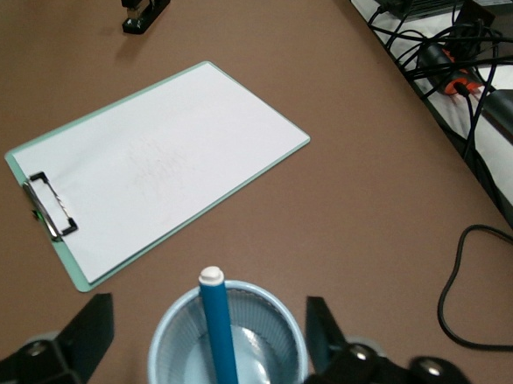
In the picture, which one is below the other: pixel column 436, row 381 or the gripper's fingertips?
pixel column 436, row 381
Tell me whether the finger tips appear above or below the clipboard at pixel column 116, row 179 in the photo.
below
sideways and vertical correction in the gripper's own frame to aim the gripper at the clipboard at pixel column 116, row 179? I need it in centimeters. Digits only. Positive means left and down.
(+12.1, -3.6)
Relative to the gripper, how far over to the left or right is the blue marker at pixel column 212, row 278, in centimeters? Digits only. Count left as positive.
+0.2
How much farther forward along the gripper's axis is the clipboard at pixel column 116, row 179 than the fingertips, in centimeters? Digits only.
22.7
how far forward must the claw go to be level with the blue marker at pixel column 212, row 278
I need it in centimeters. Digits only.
3.3
